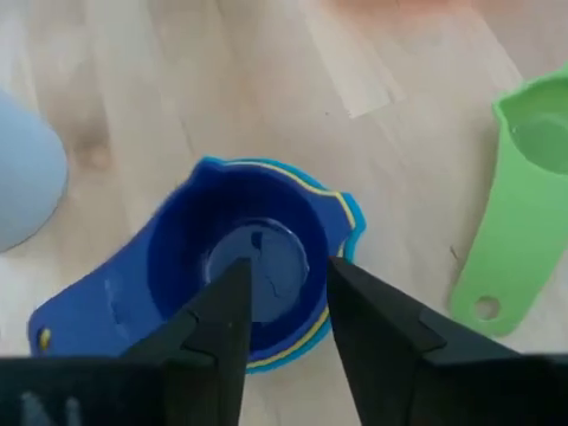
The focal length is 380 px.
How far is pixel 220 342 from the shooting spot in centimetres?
6.0

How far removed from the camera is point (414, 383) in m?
0.062

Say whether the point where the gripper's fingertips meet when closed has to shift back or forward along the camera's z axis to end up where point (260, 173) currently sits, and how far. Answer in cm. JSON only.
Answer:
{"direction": "forward", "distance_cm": 4.2}

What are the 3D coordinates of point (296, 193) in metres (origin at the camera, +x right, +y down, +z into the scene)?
(0.005, -0.008, 0.149)

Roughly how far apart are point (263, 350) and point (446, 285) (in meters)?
0.101

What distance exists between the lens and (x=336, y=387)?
18.0 cm

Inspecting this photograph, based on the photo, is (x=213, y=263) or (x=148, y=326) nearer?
(x=148, y=326)

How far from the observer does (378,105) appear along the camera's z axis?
8.59 inches

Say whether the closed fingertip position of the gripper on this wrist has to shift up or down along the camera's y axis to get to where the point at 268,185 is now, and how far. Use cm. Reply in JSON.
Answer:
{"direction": "up", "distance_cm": 3.0}

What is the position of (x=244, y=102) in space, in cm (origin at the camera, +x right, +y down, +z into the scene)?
(-2.4, -6.7, 23.0)

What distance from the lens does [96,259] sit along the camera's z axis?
0.214m

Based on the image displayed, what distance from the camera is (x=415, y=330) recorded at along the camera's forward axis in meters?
0.066

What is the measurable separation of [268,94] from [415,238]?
0.118 m

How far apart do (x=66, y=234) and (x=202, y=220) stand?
110 mm

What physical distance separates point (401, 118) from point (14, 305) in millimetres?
245

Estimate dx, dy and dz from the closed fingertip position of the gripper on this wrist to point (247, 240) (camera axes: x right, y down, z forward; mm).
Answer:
(-20, -6, 63)

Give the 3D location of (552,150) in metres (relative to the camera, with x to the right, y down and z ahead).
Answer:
(0.126, -0.029, 0.186)

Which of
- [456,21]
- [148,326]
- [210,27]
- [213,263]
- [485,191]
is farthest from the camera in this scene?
[210,27]

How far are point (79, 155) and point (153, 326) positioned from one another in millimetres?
148

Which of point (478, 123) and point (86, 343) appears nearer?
point (86, 343)

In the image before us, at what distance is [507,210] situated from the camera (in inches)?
6.92

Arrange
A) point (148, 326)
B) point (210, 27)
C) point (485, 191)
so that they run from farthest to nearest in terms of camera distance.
1. point (210, 27)
2. point (485, 191)
3. point (148, 326)

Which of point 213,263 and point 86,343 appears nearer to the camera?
point 86,343

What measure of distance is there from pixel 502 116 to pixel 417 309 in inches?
5.89

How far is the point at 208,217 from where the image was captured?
0.544 feet

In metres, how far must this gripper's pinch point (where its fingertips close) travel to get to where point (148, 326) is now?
0.066

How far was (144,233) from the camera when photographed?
0.497 feet
